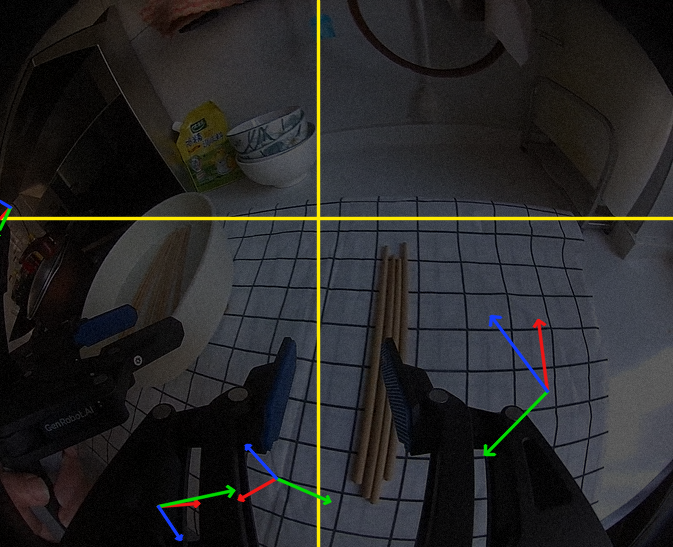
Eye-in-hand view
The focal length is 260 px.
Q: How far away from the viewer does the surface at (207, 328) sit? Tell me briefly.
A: Somewhere near 24.6 cm.
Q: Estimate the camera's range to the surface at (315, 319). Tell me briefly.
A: 25.5 cm.
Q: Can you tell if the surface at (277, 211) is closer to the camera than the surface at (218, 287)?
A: nope
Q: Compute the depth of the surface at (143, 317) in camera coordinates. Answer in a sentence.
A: I'd estimate 28.2 cm.
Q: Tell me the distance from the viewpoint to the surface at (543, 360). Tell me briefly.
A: About 17.8 cm from the camera.
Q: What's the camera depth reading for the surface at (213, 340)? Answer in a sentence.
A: The surface at (213, 340) sits about 26.9 cm away.
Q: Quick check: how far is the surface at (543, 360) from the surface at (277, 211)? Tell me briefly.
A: Approximately 36.3 cm.
